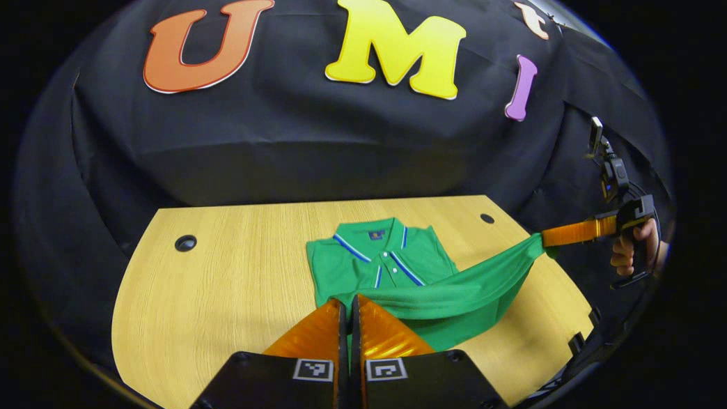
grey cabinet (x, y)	Grey cabinet not visible.
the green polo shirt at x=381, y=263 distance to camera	408 millimetres.
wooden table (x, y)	x=221, y=283
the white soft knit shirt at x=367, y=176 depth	Not visible.
